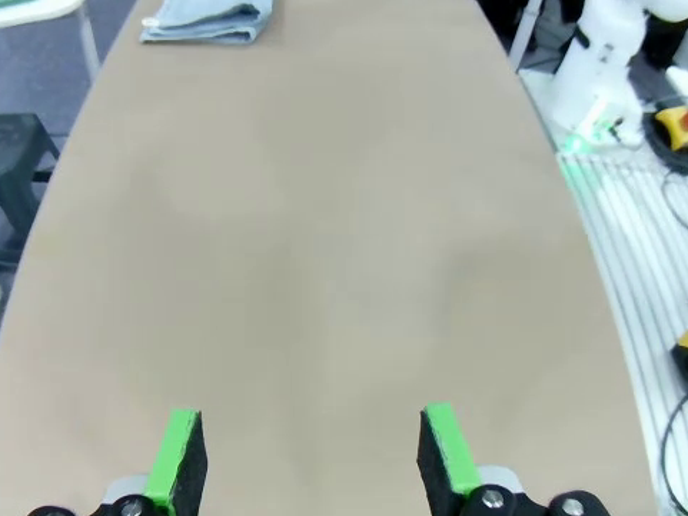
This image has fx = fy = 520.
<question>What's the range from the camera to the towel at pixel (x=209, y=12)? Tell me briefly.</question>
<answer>In camera coordinates, the towel at pixel (x=209, y=12) has a depth of 28.0 in.</answer>
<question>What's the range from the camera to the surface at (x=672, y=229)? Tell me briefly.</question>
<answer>In camera coordinates, the surface at (x=672, y=229) has a depth of 30.5 in.</answer>
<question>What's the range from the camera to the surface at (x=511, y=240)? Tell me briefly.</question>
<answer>In camera coordinates, the surface at (x=511, y=240) has a depth of 20.7 in.</answer>
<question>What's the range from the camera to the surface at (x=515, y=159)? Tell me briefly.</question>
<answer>In camera coordinates, the surface at (x=515, y=159) has a depth of 23.7 in.</answer>
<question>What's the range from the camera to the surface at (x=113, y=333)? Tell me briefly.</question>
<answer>In camera coordinates, the surface at (x=113, y=333) has a depth of 16.3 in.</answer>
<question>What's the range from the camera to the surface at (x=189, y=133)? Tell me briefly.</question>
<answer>In camera coordinates, the surface at (x=189, y=133) has a depth of 22.4 in.</answer>
